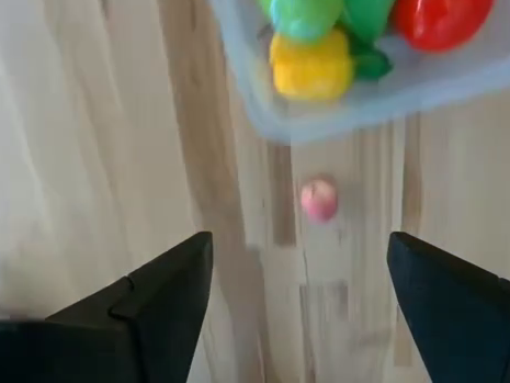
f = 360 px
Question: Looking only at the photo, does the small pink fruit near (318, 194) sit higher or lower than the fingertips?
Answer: higher

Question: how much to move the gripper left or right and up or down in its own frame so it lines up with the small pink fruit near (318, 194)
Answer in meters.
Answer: 0.022 m to the right, then 0.041 m down

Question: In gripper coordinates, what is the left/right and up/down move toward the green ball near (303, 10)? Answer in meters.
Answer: 0.004 m to the right, then 0.081 m up

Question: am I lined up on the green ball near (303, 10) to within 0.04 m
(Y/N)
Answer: N

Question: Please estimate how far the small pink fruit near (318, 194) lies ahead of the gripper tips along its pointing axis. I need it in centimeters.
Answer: 15.7 cm

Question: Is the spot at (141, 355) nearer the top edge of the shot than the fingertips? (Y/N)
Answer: N

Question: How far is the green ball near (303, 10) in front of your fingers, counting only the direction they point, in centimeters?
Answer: 11.8 cm

